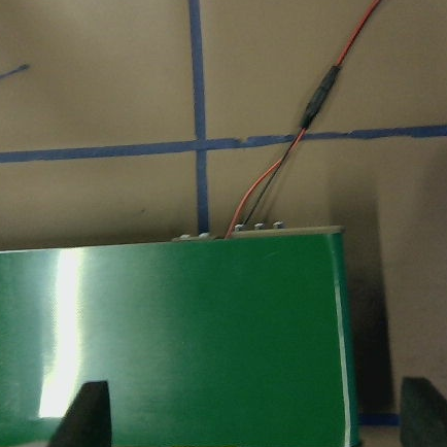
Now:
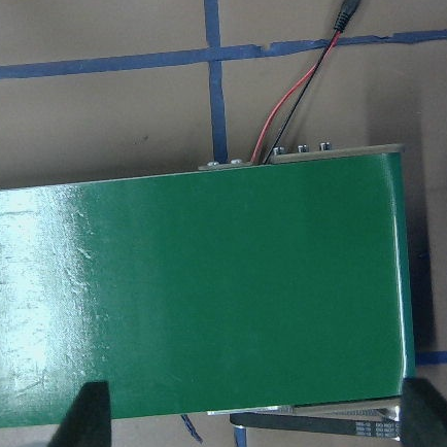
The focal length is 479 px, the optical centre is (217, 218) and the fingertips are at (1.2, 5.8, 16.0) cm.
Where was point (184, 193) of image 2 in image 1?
[160, 259]
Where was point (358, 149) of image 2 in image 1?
[306, 229]
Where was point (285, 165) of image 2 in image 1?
[243, 240]
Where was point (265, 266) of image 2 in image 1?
[226, 324]
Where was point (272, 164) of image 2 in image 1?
[232, 238]
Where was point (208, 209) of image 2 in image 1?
[180, 274]
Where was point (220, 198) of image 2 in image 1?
[190, 265]
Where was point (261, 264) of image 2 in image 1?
[223, 322]
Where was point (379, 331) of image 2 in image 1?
[325, 389]
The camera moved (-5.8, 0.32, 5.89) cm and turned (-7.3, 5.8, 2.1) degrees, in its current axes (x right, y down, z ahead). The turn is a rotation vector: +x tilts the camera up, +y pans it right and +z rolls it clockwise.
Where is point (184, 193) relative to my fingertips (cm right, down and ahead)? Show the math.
Match in image 1: (160, 259)
Lens distortion: small
Corrected for the turn = (160, 259) rotated by (7.3, -5.8, -2.1) degrees = (111, 201)
Disparity in x = 111 - 184 = -73 px
Pixels from centre = 111 - 217 = -106 px
Depth = (focal length · move right - pixels from centre · move ahead) / disparity = (479 · (-5.8) - (-106) · 5.89) / (-73) = (-2778.2 - (-624.34)) / (-73) = -2153.86 / (-73) = 29.5 cm
Right of the camera = (x - centre x) · depth / focal length = (184 - 217) · 29.5 / 479 = -2.0 cm
Down from the camera = (y - centre y) · depth / focal length = (193 - 218) · 29.5 / 479 = -1.5 cm
From the fingertips = (right, down, depth) - fingertips = (-2.0, -1.5, 29.5) - (1.2, 5.8, 16.0) = (-3.2, -7.3, 13.5) cm
Would closing now pinch that exact spot? no
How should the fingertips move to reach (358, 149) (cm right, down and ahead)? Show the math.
Match in image 1: (306, 229)
Lens distortion: small
Corrected for the turn = (306, 229) rotated by (7.3, -5.8, -2.1) degrees = (256, 166)
Disparity in x = 256 - 358 = -102 px
Pixels from centre = 256 - 217 = 39 px
Depth = (focal length · move right - pixels from centre · move ahead) / disparity = (479 · (-5.8) - 39 · 5.89) / (-102) = (-2778.2 - 229.71) / (-102) = -3007.91 / (-102) = 29.5 cm
Right of the camera = (x - centre x) · depth / focal length = (358 - 217) · 29.5 / 479 = 8.7 cm
Down from the camera = (y - centre y) · depth / focal length = (149 - 218) · 29.5 / 479 = -4.2 cm
From the fingertips = (right, down, depth) - fingertips = (8.7, -4.2, 29.5) - (1.2, 5.8, 16.0) = (7.5, -10.0, 13.5) cm
Would closing now pinch that exact spot? no
